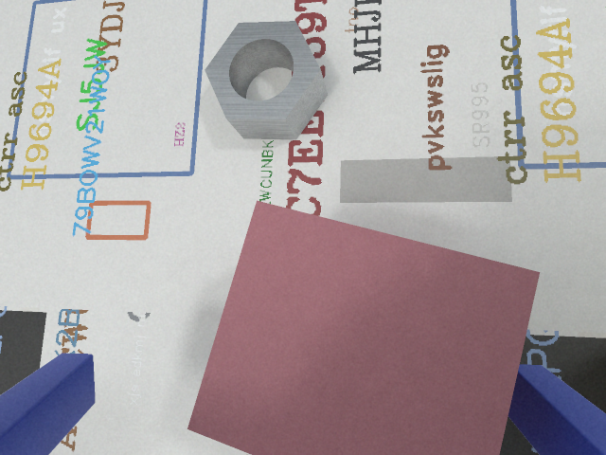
How far does the block near [362, 344] lie from the point of view of this shot? A rough figure will do. Answer: 3 in
Let me check the distance from the surface at [30, 23] to the block near [362, 344]. A rough figure will do. Answer: 7 in
More than 4 in between the camera and the surface at [229, 282]? Answer: Yes
Where along the depth axis is the surface at [85, 31], counting from the camera? A rough figure will do. Answer: 7 in
Measure the straight-line distance from the nut near [256, 58] to the surface at [229, 282]. A rough figure will do. Answer: 3 in
please estimate depth for the surface at [287, 156]
A rough figure will do. Answer: 6 in
